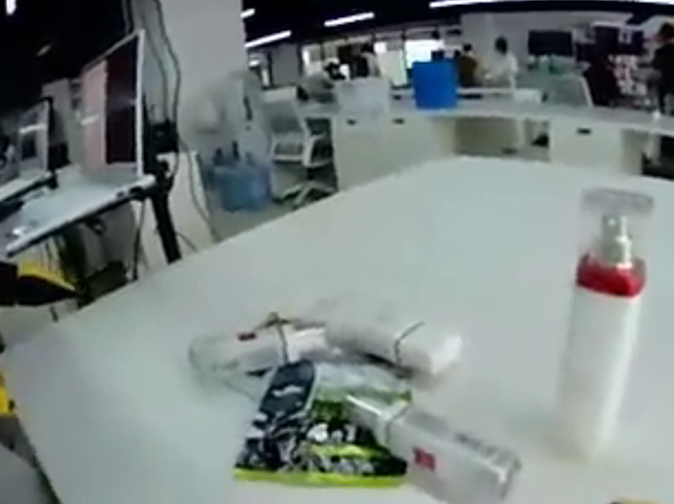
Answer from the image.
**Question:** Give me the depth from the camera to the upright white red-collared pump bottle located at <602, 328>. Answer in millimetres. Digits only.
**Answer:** 212

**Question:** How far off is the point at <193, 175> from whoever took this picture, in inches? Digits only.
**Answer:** 86.6

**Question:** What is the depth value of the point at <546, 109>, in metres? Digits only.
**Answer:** 2.597

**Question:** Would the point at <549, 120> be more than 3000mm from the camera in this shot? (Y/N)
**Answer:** N

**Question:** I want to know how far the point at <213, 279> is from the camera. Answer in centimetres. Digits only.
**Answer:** 61.3

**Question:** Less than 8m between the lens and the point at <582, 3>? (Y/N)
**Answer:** Y

